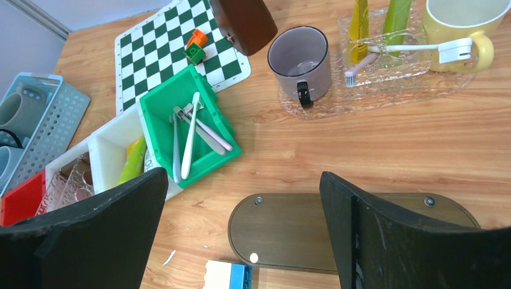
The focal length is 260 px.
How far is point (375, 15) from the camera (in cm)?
35.8
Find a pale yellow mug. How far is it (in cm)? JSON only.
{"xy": [457, 19], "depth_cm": 35.1}
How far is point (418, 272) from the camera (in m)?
0.062
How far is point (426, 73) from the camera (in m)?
0.384
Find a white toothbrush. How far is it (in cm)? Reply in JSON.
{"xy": [187, 156], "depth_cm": 42.3}
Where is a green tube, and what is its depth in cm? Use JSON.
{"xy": [398, 13], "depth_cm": 31.3}
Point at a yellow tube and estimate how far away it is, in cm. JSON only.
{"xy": [359, 27], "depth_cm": 33.1}
